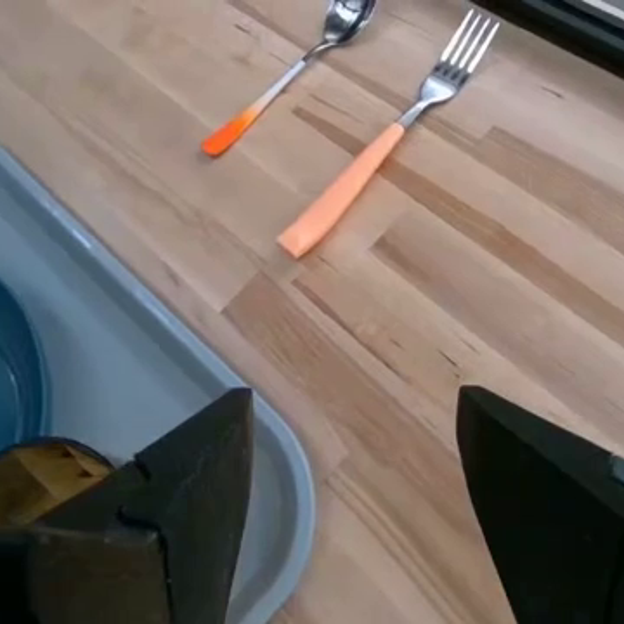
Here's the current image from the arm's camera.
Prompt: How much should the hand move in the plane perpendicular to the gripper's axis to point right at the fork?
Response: Right: 101mm, up: 98mm

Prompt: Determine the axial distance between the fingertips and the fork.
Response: Roughly 326mm

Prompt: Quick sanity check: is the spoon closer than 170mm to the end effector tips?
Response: No

